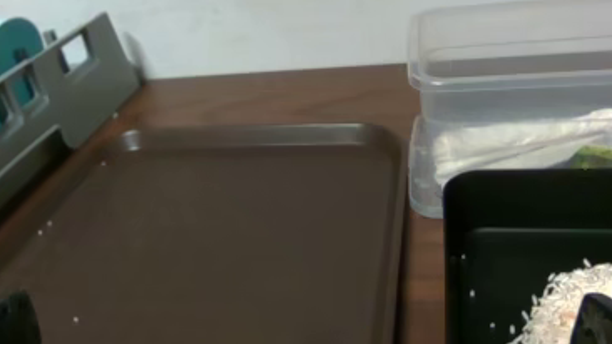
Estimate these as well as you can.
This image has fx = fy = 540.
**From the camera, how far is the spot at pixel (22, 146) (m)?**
Close to 0.473 m.

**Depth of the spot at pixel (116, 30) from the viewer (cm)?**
Close to 63.9 cm.

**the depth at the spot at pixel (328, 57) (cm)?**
60.8 cm or so.

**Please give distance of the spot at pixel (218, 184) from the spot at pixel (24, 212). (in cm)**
Roughly 16.5 cm.

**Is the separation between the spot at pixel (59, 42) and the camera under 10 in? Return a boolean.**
False

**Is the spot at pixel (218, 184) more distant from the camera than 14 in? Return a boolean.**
True

